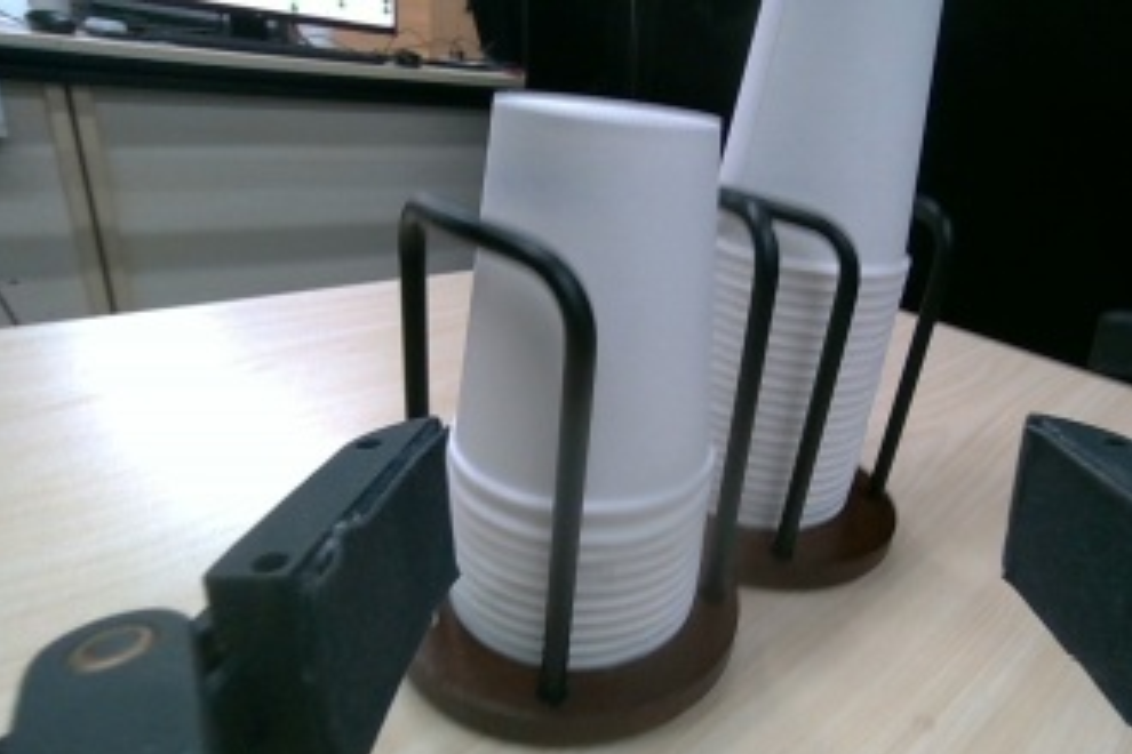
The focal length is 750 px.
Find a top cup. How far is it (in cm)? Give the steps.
Location: (821, 149)
Opposite edges: (737, 110), (920, 136)
Apparent size = sqrt((920 - 737)**2 + (136 - 110)**2) = 185 px
True size ~ 5.8 cm
Depth = focal length * true size / apparent size = 750 * 5.8 / 185 = 23.5 cm
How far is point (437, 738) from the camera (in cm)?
19.1
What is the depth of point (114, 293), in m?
1.35
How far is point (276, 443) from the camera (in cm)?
31.1
